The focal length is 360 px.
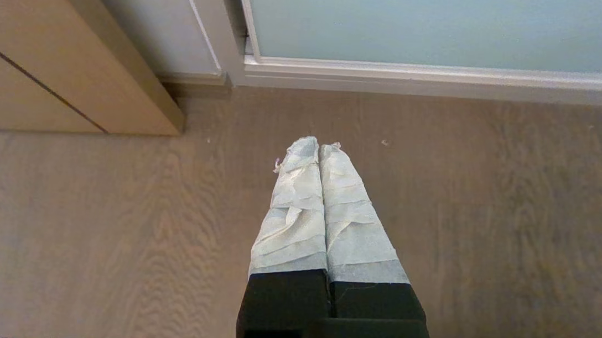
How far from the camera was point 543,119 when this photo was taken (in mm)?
756

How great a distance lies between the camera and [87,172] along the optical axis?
2.313ft

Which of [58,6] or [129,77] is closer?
[58,6]

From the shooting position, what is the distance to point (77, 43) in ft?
1.380

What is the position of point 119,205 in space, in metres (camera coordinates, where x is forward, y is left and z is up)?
(0.688, 0.352, -0.071)

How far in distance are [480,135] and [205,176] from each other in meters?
0.551

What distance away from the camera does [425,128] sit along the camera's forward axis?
0.750m

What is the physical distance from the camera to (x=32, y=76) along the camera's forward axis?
497 mm

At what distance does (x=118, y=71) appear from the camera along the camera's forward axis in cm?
48.0

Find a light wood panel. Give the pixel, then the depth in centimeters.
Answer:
(37,74), 49.4 centimeters

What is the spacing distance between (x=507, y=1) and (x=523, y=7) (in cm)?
3.0

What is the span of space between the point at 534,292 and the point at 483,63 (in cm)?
42.1

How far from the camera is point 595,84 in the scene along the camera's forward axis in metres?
0.715

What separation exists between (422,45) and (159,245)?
23.54 inches

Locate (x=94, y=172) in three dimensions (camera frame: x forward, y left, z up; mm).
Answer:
(705, 412, -7)

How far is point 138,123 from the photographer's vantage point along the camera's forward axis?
2.150 ft

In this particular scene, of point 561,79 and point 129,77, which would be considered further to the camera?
point 561,79

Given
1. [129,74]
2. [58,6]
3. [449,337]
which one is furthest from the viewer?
[449,337]
